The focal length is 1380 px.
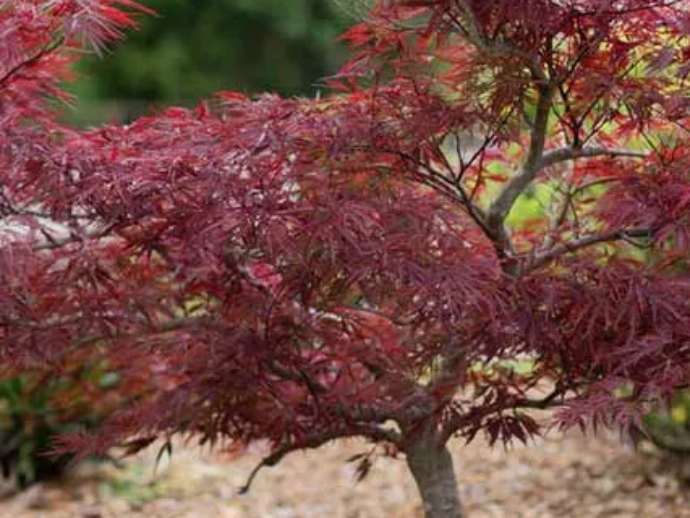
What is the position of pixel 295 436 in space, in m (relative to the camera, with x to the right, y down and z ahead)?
(-0.13, 0.45, 3.53)

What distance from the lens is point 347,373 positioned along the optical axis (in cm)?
349

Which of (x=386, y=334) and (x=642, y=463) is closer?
(x=386, y=334)

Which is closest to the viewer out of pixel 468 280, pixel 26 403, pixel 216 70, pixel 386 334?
pixel 468 280

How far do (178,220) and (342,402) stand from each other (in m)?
0.73

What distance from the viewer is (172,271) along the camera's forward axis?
3.35 metres

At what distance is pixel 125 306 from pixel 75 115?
22.5m

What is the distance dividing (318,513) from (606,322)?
2.78 m

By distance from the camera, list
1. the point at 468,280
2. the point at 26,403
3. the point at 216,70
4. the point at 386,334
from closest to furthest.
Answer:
1. the point at 468,280
2. the point at 386,334
3. the point at 26,403
4. the point at 216,70

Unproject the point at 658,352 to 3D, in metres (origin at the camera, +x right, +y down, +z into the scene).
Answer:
(0.68, 0.20, 3.04)

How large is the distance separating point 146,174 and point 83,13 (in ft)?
1.35

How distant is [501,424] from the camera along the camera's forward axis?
11.0 feet

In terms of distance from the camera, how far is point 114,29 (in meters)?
3.05

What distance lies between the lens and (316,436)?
11.5ft

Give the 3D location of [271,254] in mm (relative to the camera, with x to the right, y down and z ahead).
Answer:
(-155, -8, 2891)

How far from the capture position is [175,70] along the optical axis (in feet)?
87.0

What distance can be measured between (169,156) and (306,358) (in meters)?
0.74

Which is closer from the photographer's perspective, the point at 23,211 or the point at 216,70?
the point at 23,211

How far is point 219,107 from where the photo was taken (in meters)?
3.19

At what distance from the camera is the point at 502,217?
3.30m

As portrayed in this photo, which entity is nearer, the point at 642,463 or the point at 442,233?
the point at 442,233

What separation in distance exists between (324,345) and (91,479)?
2865 millimetres

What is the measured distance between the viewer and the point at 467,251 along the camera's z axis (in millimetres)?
3021
